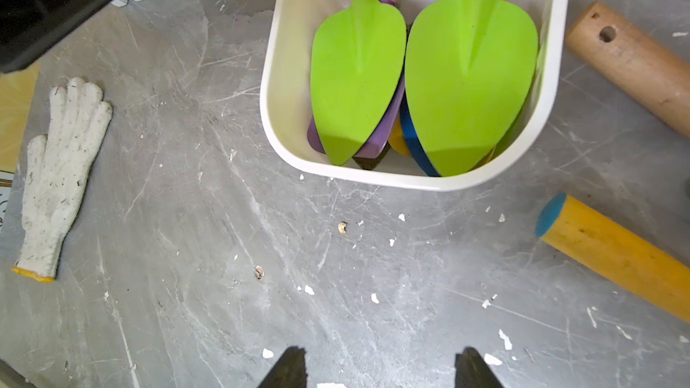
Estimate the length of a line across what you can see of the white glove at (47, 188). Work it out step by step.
Physical span ≈ 23.7 cm
Endpoints: (18, 273), (86, 80)
Apparent span = √((86 - 18)² + (273 - 80)²) = 205 px
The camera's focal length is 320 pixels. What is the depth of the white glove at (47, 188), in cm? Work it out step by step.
Depth = focal length · physical span / apparent span = 320 · 23.7 / 205 = 37.0 cm
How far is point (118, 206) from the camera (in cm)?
34.9
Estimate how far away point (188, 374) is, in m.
0.278
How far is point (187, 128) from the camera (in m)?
0.322
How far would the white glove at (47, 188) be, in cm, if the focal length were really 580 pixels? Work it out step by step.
Depth = focal length · physical span / apparent span = 580 · 23.7 / 205 = 67.1 cm
